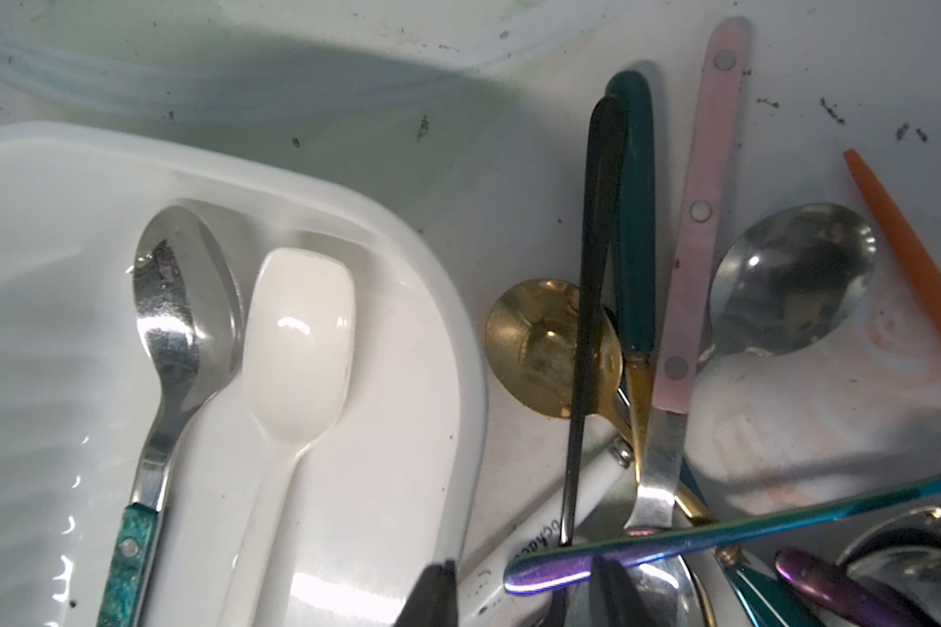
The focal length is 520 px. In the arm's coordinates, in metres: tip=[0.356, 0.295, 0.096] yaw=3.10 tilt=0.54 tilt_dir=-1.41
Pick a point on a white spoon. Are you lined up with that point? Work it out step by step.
White spoon: at (299, 329)
Where the gripper would land: (539, 460)
Offset right in the picture ≈ -0.078 m
Offset up in the picture ≈ 0.041 m
Picture right, in the arm's axes = (cos(yaw), sin(yaw)) = (cos(3.10), sin(3.10)) = (-0.999, 0.042)
Picture up, in the arm's axes = (-sin(yaw), cos(yaw)) = (-0.042, -0.999)
Move = offset right · picture right + offset up · picture up = -0.078 · (-0.999, 0.042) + 0.041 · (-0.042, -0.999) = (0.076, -0.044) m
Goal = tip + move = (0.356, 0.295) + (0.076, -0.044) = (0.432, 0.251) m
Length of the move = √(0.076² + (-0.044)²) = 0.088 m
Lined up (within 0.02 m)? 0.088 ≥ 0.02, so no
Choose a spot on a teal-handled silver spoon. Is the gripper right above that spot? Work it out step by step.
Teal-handled silver spoon: at (179, 302)
Where the gripper would land: (539, 460)
Offset right in the picture ≈ -0.109 m
Offset up in the picture ≈ 0.050 m
Picture right, in the arm's axes = (cos(yaw), sin(yaw)) = (cos(3.10), sin(3.10)) = (-0.999, 0.042)
Picture up, in the arm's axes = (-sin(yaw), cos(yaw)) = (-0.042, -0.999)
Move = offset right · picture right + offset up · picture up = -0.109 · (-0.999, 0.042) + 0.050 · (-0.042, -0.999) = (0.107, -0.055) m
Goal = tip + move = (0.356, 0.295) + (0.107, -0.055) = (0.463, 0.240) m
Length of the move = √(0.107² + (-0.055)²) = 0.120 m
Lined up (within 0.02 m)? 0.120 ≥ 0.02, so no
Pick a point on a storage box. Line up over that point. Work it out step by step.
Storage box: at (1, 151)
Where the gripper would land: (539, 460)
Offset right in the picture ≈ -0.135 m
Offset up in the picture ≈ 0.084 m
Picture right, in the arm's axes = (cos(yaw), sin(yaw)) = (cos(3.10), sin(3.10)) = (-0.999, 0.042)
Picture up, in the arm's axes = (-sin(yaw), cos(yaw)) = (-0.042, -0.999)
Move = offset right · picture right + offset up · picture up = -0.135 · (-0.999, 0.042) + 0.084 · (-0.042, -0.999) = (0.131, -0.090) m
Goal = tip + move = (0.356, 0.295) + (0.131, -0.090) = (0.487, 0.205) m
Length of the move = √(0.131² + (-0.090)²) = 0.159 m
Already lined up (within 0.02 m)? 0.159 ≥ 0.02, so no
